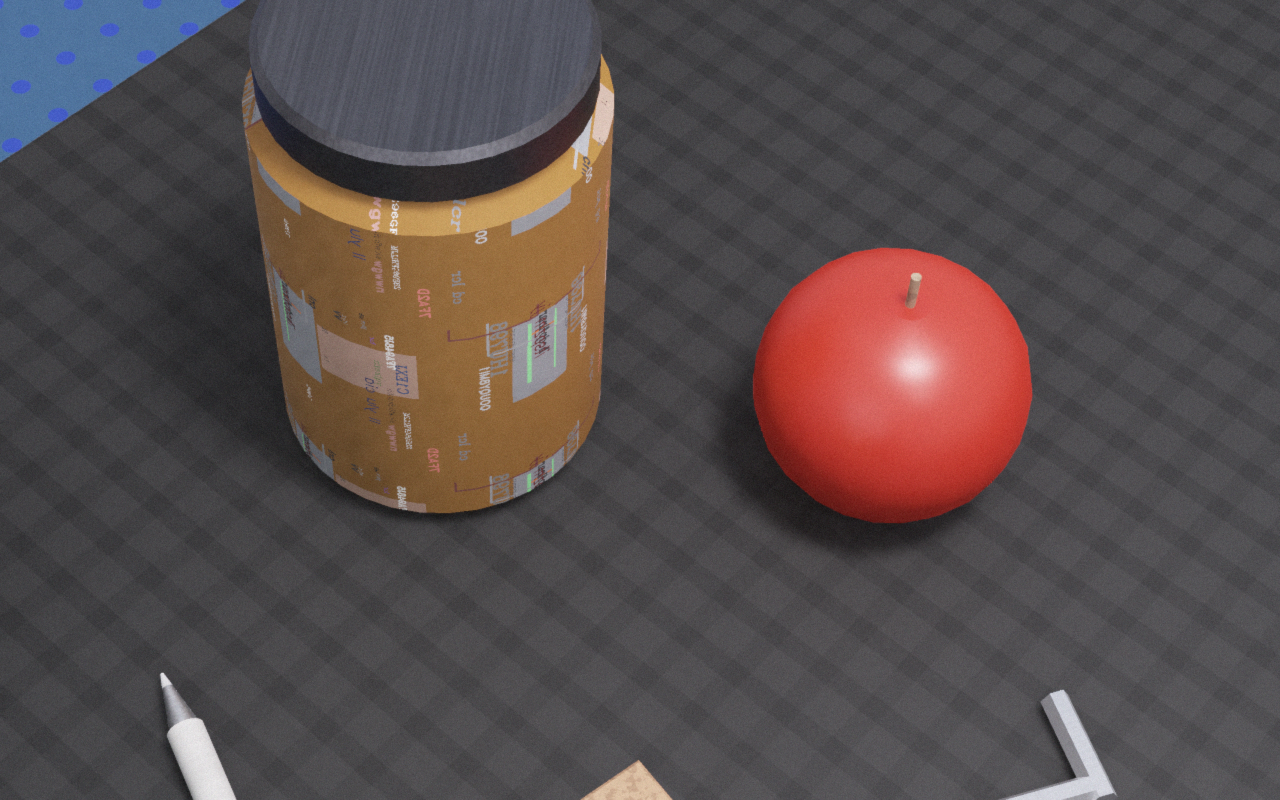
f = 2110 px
Q1. In three-dimensional space, how far apart are the point at (469, 90) and the jar at (434, 237)?
A1. About 3.2 cm.

Q2. In three-dimensional space, how far apart are the point at (813, 251) and the point at (395, 542)?
A2. About 15.0 cm.

Q3. In three-dimensional space, how far apart are the point at (239, 8) and the point at (437, 365)?
A3. About 21.2 cm.

Q4. In three-dimensional space, how far apart are the point at (1073, 782) and the point at (555, 355)?
A4. About 15.7 cm.

Q5. How far away does the jar at (434, 237) sit from the point where this was shot?
A5. The camera is 44.6 cm from the jar at (434, 237).

